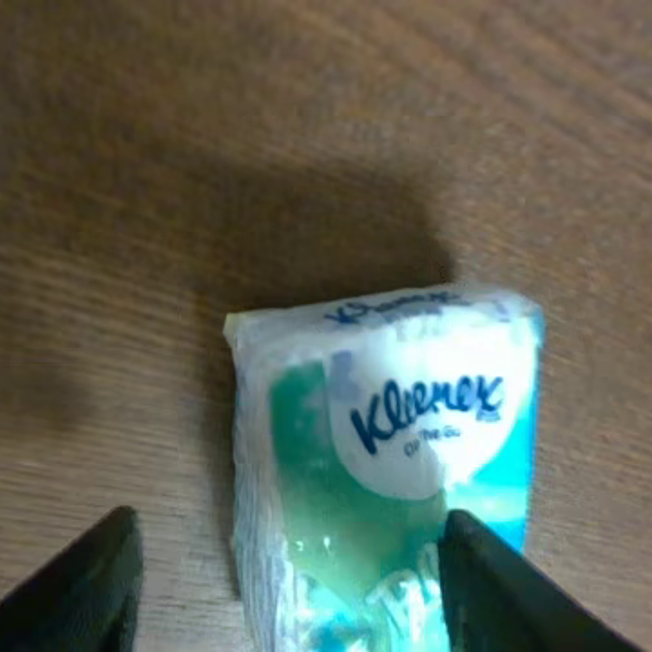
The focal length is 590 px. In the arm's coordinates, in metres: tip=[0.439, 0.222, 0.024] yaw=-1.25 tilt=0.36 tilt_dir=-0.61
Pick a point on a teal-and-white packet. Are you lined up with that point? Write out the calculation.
Teal-and-white packet: pixel (388, 379)
Where the gripper would land: (286, 539)
Error right in the image ≈ 0.013 m
Error up in the image ≈ 0.028 m
Image right, in the arm's axes = (cos(yaw), sin(yaw)) = (cos(-1.25), sin(-1.25)) = (0.315, -0.949)
Image up, in the arm's axes = (-sin(yaw), cos(yaw)) = (0.949, 0.315)
Move = error right × image right + error up × image up = 0.013 × (0.315, -0.949) + 0.028 × (0.949, 0.315) = (0.031, -0.004) m
Target = tip + move = (0.439, 0.222) + (0.031, -0.004) = (0.470, 0.218) m
Distance to move = √(0.031² + (-0.004)²) = 0.031 m
Lined up (within 0.02 m)? 0.031 ≥ 0.02, so no
